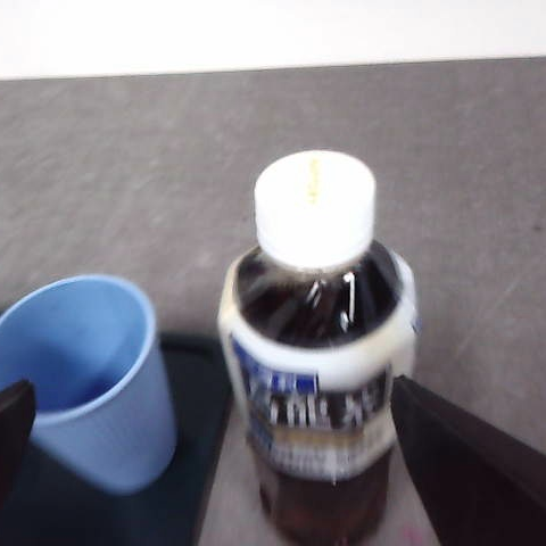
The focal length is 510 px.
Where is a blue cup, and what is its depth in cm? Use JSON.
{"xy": [79, 338], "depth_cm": 28.2}
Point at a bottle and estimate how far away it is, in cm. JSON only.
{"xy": [319, 307], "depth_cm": 14.0}
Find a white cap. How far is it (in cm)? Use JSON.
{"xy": [313, 196], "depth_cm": 13.0}
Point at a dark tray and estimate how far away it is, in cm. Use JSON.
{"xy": [50, 506], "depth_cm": 28.7}
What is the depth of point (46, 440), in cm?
22.9
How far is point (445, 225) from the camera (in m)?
0.401
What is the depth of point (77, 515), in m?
0.282
